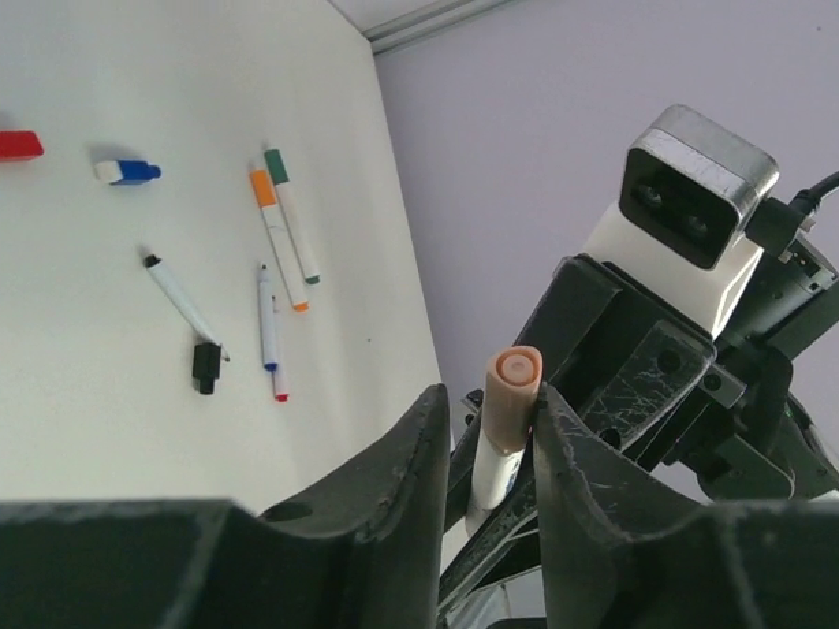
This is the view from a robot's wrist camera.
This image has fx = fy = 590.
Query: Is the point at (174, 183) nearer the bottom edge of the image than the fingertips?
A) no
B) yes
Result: A) no
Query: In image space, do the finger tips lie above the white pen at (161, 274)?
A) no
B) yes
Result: A) no
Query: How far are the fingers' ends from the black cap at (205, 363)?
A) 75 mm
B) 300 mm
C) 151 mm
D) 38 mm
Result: B) 300 mm
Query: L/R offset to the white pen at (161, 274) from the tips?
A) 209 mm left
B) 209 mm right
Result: A) 209 mm left
